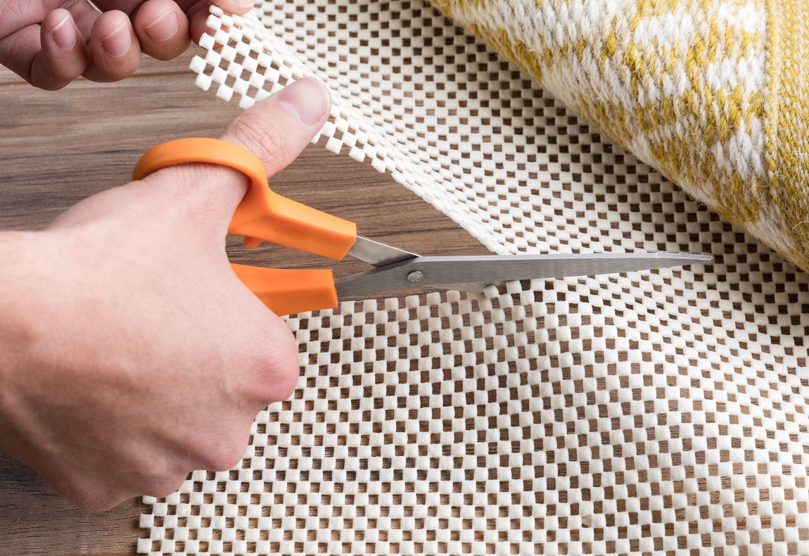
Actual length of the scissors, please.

203 mm

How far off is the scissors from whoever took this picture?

356 mm

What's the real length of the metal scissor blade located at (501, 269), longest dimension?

135 mm

